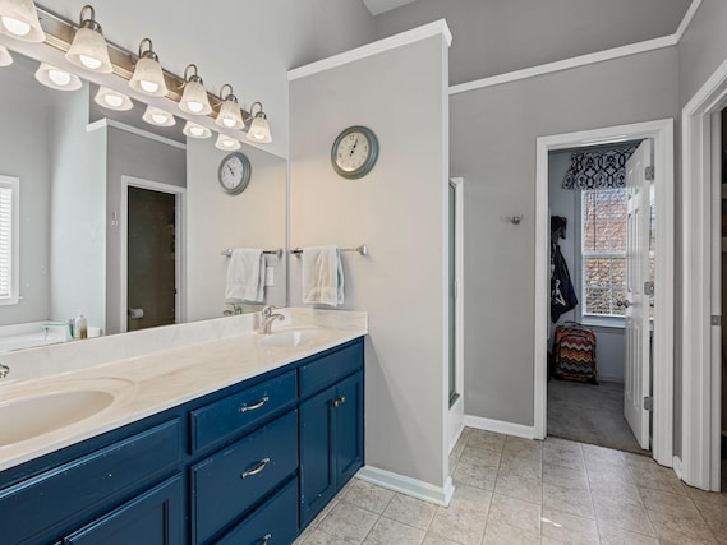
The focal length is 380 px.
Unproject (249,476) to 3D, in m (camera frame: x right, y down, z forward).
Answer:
(-0.41, 0.73, 1.35)

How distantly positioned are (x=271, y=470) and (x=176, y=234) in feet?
3.71

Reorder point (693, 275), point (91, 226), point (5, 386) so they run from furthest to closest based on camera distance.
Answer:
1. point (693, 275)
2. point (91, 226)
3. point (5, 386)

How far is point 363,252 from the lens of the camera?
7.15 feet

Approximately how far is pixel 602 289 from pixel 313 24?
13.1 ft

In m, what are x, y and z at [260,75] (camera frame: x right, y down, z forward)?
(-0.61, -1.14, 2.19)

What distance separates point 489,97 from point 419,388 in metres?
2.21

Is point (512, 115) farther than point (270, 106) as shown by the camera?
Yes

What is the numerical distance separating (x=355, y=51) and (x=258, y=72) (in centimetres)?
57

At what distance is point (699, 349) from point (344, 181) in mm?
2150

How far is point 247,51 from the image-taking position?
6.90ft

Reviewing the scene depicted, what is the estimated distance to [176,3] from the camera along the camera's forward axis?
1691mm

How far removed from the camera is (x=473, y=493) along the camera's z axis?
2144 mm

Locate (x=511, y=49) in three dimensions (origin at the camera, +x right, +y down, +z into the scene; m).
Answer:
(1.18, -1.80, 3.13)

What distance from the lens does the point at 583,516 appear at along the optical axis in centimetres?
197

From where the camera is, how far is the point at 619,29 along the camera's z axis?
9.43 feet

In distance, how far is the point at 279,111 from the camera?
2.35m

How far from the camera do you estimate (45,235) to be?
1293 mm

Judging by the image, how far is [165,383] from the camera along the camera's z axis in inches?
47.9

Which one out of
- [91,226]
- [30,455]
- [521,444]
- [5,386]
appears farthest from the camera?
[521,444]

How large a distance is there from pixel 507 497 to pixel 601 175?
351 centimetres

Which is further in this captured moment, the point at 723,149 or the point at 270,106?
the point at 723,149

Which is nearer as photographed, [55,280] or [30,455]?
[30,455]
